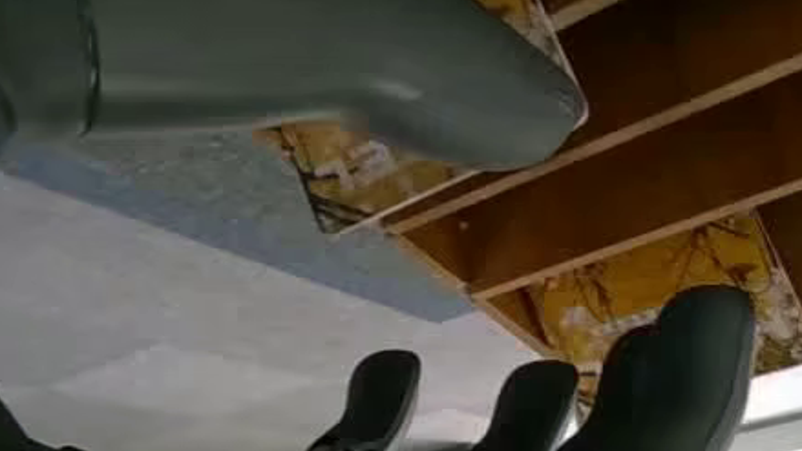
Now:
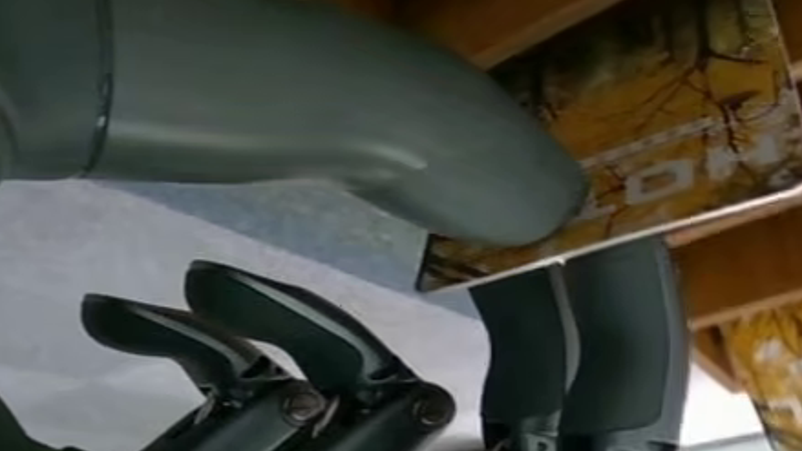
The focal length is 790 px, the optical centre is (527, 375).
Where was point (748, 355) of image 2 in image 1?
[555, 320]
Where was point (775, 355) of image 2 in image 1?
[580, 320]
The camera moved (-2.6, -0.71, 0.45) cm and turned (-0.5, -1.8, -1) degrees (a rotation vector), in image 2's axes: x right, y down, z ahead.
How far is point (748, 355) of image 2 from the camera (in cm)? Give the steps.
Match in image 1: (555, 320)
Lens distortion: small
Corrected for the turn = (555, 320) rotated by (0.5, 1.8, 1) degrees = (581, 314)
Parallax in x = 581 − 748 = -167 px
Pixels from centre = 581 − 527 = 54 px
Depth = (focal length × move right − pixels from centre × move ahead) / parallax = (790 × (-2.6) − 54 × 0.45) / (-167) = (-2054 − 24.3) / (-167) = -2078.3 / (-167) = 12.4 cm
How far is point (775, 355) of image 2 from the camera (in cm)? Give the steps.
Match in image 1: (580, 320)
Lens distortion: small
Corrected for the turn = (580, 320) rotated by (0.5, 1.8, 1) degrees = (606, 314)
Parallax in x = 606 − 775 = -169 px
Pixels from centre = 606 − 527 = 79 px
Depth = (focal length × move right − pixels from centre × move ahead) / parallax = (790 × (-2.6) − 79 × 0.45) / (-169) = (-2054 − 35.55) / (-169) = -2089.55 / (-169) = 12.4 cm
